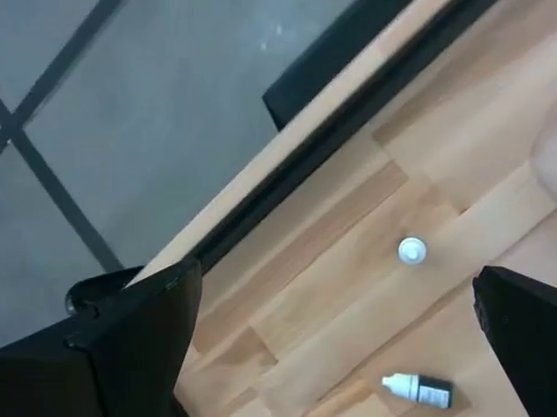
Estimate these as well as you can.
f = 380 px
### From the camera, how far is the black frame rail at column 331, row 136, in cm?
27 centimeters.

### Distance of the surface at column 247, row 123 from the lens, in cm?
120 centimeters.

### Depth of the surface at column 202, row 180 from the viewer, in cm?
126 centimeters.

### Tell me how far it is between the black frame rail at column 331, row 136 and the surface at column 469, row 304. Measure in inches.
6 inches.

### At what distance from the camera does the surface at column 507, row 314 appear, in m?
0.09 meters.

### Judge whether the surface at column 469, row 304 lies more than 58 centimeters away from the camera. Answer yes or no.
No.

